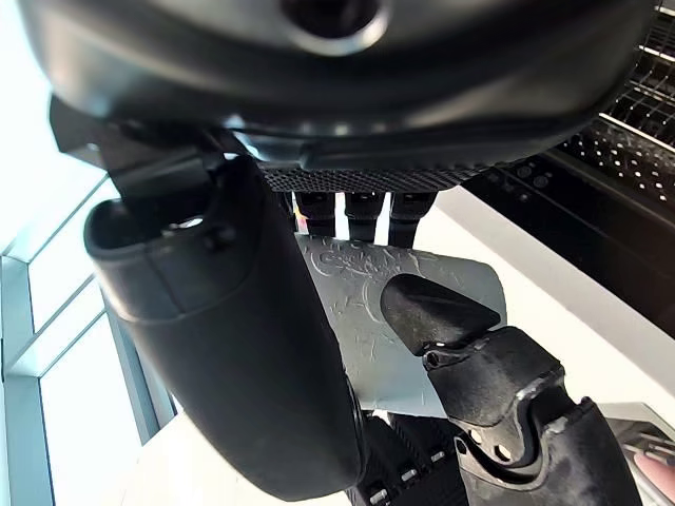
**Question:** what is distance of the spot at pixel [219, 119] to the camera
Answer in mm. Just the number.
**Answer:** 47

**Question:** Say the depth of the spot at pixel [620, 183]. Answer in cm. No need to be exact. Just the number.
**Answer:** 42

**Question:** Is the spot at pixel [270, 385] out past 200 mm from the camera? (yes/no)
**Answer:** no

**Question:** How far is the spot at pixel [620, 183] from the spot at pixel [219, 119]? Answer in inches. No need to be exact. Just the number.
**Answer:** 21

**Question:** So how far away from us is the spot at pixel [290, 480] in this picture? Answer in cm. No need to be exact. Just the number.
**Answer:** 8

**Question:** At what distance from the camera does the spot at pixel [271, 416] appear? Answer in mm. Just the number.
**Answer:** 71

